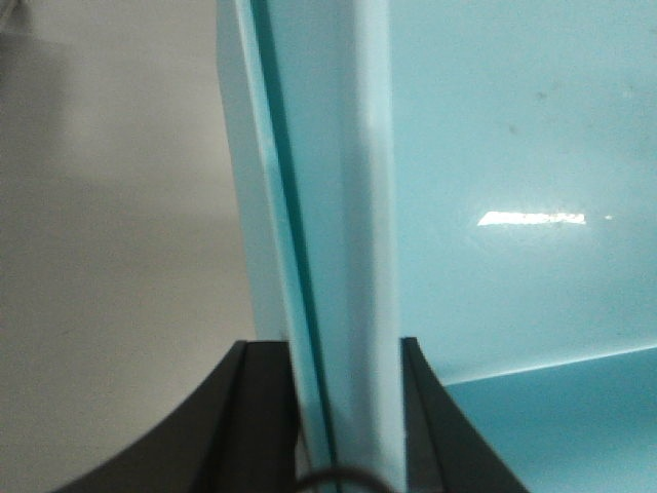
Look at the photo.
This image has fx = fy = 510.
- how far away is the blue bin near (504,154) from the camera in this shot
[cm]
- About 18.4 centimeters.
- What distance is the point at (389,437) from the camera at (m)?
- 0.074 meters.
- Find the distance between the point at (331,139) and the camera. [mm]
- 84 millimeters.
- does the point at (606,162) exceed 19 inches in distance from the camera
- No.
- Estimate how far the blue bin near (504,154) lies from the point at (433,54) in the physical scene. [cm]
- roughly 4.4 centimeters
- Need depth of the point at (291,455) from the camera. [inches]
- About 3.1 inches.
